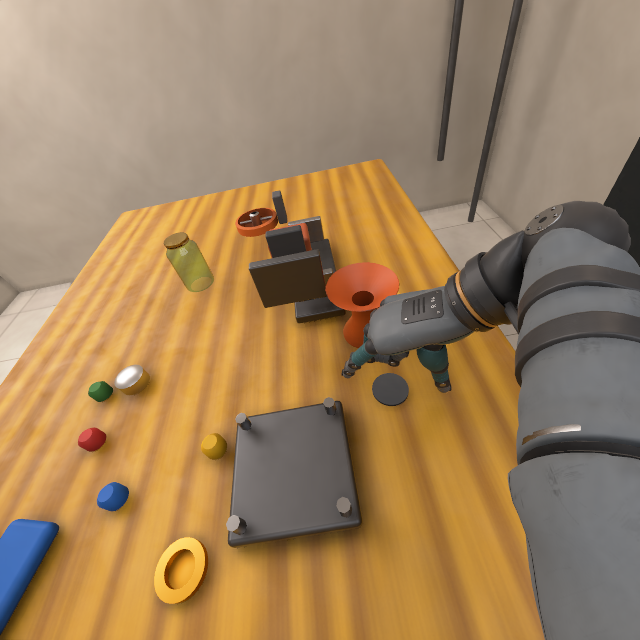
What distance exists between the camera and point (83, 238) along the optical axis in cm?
202.6

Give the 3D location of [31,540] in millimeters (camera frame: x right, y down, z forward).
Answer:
(-318, 243, 339)

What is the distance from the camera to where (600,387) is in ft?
0.388

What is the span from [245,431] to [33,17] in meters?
2.031

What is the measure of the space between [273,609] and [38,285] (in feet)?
9.373

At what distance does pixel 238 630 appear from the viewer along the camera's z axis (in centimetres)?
27.8

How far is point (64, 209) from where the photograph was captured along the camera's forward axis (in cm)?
188.1

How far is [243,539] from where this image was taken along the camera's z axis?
310mm

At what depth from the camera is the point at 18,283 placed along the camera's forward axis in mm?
2215

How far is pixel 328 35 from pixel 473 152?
106.1 centimetres

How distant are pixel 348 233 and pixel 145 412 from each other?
51.8 centimetres

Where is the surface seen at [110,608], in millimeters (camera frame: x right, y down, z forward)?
(-207, 285, 303)

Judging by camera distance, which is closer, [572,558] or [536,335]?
[572,558]

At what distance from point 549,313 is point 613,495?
0.298 ft

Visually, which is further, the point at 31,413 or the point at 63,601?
the point at 31,413

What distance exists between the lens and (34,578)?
1.086 ft

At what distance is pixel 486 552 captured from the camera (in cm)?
28.8

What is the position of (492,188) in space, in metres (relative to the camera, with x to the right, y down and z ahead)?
(1.113, -0.849, 1.984)

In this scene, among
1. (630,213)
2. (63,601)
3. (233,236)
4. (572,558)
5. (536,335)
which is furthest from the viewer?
(630,213)

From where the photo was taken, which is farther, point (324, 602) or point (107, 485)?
point (107, 485)

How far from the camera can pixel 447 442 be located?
0.358 meters

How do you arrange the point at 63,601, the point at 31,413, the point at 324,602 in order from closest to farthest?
the point at 324,602, the point at 63,601, the point at 31,413

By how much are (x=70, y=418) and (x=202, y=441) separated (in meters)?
0.242
